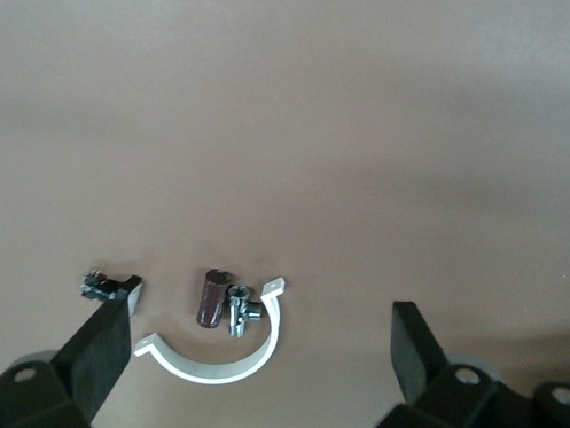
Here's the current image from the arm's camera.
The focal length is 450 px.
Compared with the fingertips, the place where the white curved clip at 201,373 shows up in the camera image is lower.
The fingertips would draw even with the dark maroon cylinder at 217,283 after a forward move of 320 mm.
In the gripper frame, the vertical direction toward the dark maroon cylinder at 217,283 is down.
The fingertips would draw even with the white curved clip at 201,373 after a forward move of 356 mm.
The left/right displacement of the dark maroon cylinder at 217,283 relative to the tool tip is 69 mm to the left.
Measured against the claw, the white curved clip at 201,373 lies left.
